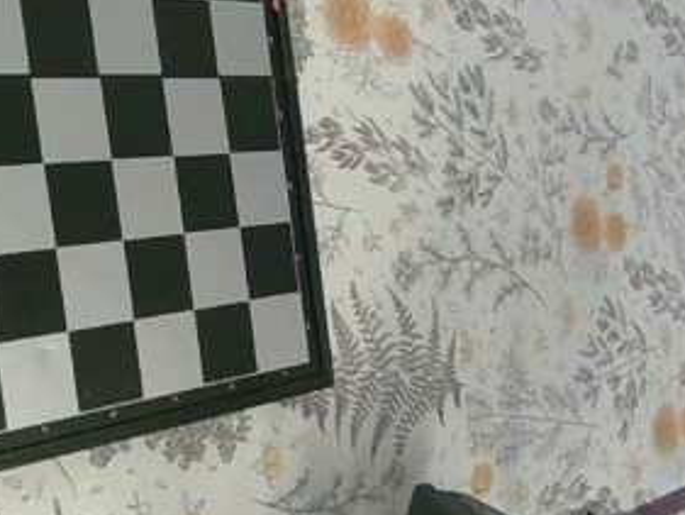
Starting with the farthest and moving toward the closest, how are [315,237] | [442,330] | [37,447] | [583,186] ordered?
[583,186], [442,330], [315,237], [37,447]

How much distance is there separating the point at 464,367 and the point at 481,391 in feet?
0.077

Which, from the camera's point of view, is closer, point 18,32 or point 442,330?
point 18,32

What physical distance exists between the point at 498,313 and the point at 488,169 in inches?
3.58

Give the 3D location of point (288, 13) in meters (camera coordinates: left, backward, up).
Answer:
(0.030, -0.548, 0.121)

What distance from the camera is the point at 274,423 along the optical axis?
1.779 feet

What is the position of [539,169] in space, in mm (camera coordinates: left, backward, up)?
(-125, -748, 56)

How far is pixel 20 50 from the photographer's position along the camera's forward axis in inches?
16.82

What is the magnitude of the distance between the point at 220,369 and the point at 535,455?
29.8cm

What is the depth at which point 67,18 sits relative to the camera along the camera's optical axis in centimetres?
44.6

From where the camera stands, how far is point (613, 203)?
2.676ft

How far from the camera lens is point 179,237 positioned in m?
0.481

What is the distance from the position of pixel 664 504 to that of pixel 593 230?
197 mm

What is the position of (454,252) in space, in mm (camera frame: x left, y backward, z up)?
(-64, -670, 1)

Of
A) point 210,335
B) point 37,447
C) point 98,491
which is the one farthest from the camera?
point 210,335

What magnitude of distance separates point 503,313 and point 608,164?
17.1 centimetres

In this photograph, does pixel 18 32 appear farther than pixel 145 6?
No

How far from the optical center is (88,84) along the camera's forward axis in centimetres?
45.1

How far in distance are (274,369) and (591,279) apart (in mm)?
338

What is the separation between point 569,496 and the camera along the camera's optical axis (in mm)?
744

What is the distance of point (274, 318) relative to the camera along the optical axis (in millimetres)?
521

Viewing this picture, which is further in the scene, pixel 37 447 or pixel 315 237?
pixel 315 237

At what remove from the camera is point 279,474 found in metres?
0.542
